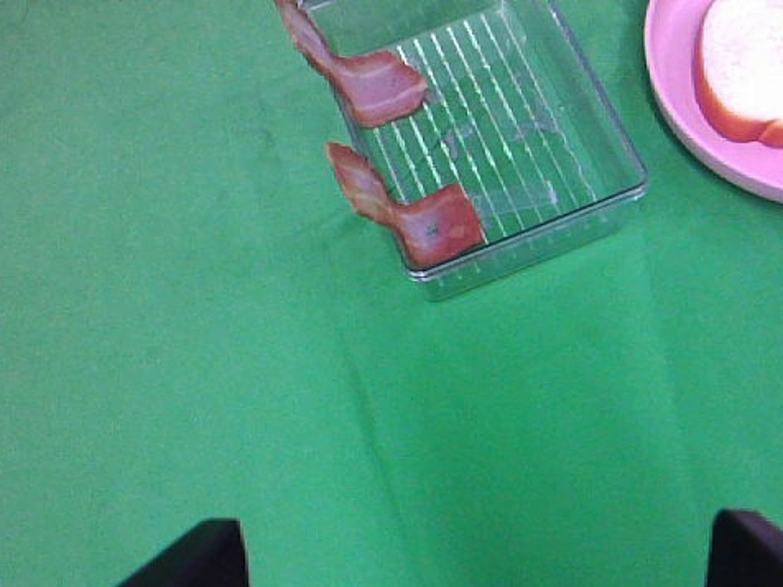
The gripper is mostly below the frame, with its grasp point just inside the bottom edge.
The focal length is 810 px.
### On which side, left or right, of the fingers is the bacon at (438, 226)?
left

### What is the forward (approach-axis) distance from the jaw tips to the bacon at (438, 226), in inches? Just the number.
14

